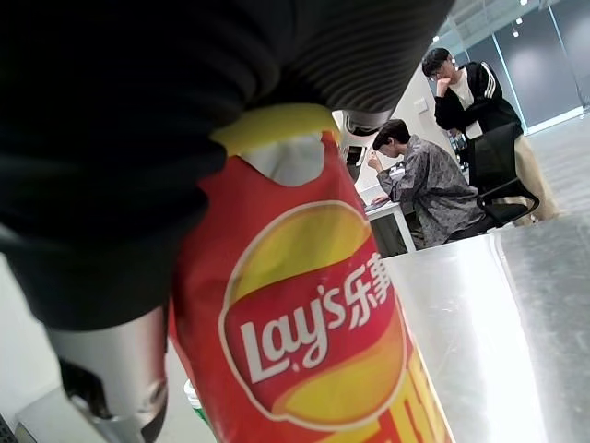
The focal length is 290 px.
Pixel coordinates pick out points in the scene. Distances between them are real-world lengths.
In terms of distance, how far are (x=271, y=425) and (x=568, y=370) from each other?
0.262 meters

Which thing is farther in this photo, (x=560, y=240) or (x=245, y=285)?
(x=560, y=240)

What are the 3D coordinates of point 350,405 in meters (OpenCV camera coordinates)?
(0.019, 0.046, 0.079)

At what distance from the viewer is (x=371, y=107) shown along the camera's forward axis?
87 mm

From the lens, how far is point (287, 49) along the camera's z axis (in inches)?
2.40

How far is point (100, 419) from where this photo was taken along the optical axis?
7.1 centimetres

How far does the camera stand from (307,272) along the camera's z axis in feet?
0.240

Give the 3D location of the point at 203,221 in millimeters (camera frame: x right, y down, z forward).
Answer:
(-18, -3, 71)

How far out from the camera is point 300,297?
0.073 metres

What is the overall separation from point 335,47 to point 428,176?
183.4cm

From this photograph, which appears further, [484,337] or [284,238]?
[484,337]

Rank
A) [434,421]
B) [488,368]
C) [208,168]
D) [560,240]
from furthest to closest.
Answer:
[560,240] → [488,368] → [434,421] → [208,168]

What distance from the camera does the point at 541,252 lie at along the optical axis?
1.267 feet

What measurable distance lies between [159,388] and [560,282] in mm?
409

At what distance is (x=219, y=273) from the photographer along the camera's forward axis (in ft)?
0.243

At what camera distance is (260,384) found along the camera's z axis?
0.246ft

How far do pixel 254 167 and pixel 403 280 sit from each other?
45.3 centimetres

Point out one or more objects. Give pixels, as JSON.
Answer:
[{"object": "tube", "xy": [304, 304]}]
